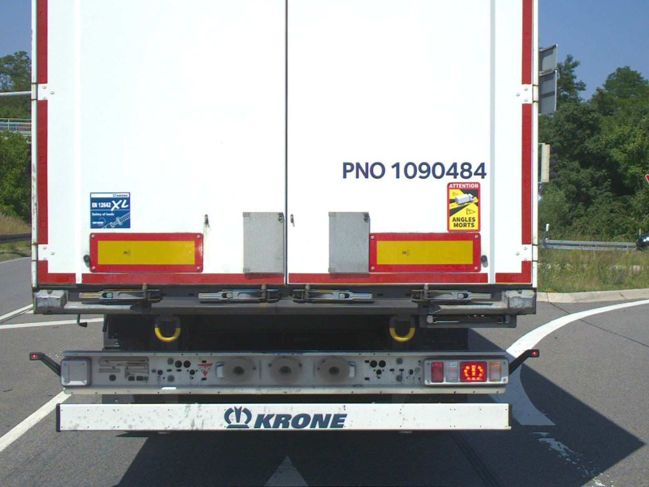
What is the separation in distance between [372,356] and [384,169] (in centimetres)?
261

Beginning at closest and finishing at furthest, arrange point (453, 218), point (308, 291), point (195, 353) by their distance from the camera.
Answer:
point (308, 291) → point (453, 218) → point (195, 353)

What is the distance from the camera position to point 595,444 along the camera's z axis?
9.52 metres

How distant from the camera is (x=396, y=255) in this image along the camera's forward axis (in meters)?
6.97

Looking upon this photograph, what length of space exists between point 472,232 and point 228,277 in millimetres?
1312

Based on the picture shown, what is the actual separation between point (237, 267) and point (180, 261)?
507 mm

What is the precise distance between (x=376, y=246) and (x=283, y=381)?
90 cm

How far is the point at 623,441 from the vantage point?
31.4 feet

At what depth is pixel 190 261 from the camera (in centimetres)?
694

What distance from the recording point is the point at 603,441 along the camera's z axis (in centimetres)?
961

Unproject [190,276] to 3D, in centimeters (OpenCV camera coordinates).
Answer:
(-67, 16, 695)

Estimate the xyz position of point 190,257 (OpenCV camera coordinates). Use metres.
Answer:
(-0.67, 0.07, 6.94)

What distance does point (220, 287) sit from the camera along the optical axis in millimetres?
6964

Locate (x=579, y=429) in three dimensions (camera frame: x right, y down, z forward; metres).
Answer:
(1.86, 1.35, 10.16)

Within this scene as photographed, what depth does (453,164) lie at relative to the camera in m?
7.40

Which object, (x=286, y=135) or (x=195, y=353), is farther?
(x=195, y=353)

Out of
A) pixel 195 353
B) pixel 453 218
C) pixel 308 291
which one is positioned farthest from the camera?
pixel 195 353

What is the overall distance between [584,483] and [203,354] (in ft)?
9.24

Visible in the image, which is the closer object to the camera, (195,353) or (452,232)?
(452,232)

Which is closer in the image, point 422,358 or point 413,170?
point 413,170

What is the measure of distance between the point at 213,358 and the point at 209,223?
7.42 ft

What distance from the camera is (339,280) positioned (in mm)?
6963

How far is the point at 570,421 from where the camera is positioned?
10478 mm
